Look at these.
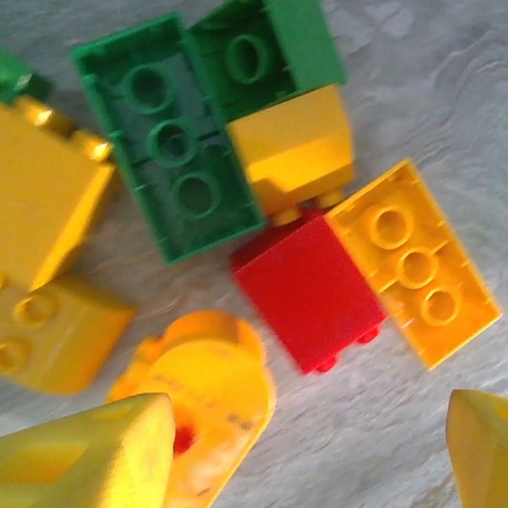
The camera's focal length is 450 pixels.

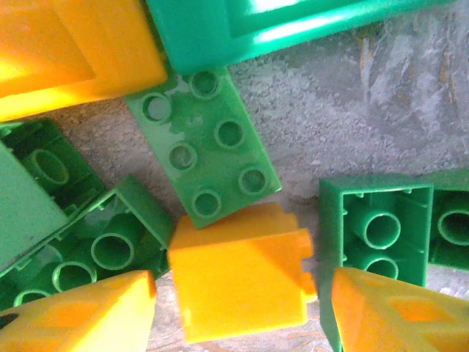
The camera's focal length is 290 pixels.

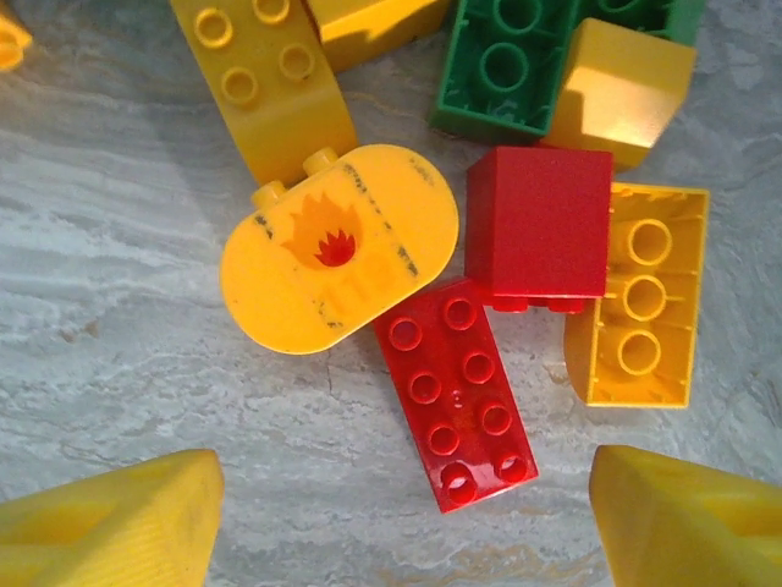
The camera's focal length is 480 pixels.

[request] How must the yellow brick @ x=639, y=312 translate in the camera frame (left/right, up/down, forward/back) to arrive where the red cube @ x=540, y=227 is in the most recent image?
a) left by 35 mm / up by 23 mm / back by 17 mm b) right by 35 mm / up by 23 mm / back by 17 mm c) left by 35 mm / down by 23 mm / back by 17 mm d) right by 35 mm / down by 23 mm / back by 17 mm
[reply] a) left by 35 mm / up by 23 mm / back by 17 mm
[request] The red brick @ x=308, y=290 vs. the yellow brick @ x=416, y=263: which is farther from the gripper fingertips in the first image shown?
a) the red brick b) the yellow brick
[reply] b) the yellow brick
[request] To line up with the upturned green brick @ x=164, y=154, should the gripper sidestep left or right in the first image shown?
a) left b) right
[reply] a) left
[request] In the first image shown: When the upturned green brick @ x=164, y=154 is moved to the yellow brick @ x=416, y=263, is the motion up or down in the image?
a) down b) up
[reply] a) down
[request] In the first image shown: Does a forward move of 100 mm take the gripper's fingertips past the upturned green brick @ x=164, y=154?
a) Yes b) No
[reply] a) Yes
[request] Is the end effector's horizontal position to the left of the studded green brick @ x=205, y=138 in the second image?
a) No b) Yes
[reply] a) No
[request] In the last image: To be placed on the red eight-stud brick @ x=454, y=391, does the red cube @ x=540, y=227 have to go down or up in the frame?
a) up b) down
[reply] b) down
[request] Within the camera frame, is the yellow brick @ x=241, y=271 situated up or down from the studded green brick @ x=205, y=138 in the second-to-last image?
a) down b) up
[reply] a) down
